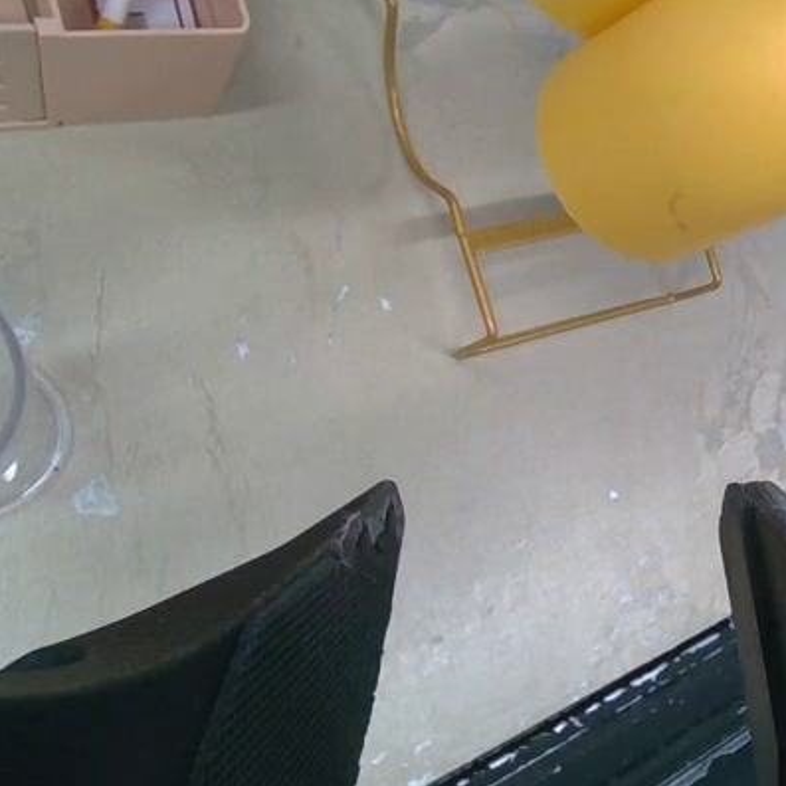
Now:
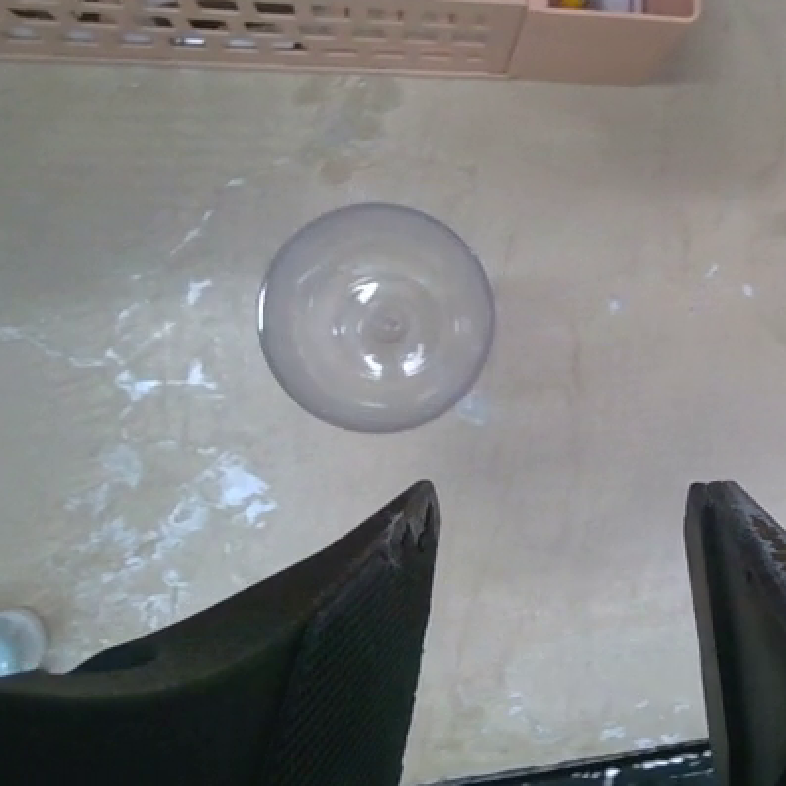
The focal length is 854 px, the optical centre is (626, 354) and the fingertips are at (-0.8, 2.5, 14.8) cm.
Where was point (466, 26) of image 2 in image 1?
out of view
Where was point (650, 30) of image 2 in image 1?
[200, 47]
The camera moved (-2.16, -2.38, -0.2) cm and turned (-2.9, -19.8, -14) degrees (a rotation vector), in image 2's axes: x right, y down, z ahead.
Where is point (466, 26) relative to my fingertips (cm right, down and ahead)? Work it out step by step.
Match in image 1: out of view, so can't triangulate
Depth by eye ≈ 34.4 cm
Right of the camera = (x - centre x) * depth / focal length = (466 - 626) * 34.4 / 854 = -6.4 cm
Down from the camera = (y - centre y) * depth / focal length = (26 - 354) * 34.4 / 854 = -13.2 cm
Offset = (right, down, depth) - fingertips = (-6.4, -13.2, 34.4) - (-0.8, 2.5, 14.8) = (-5.6, -15.7, 19.6) cm
Would closing now pinch that exact spot? no
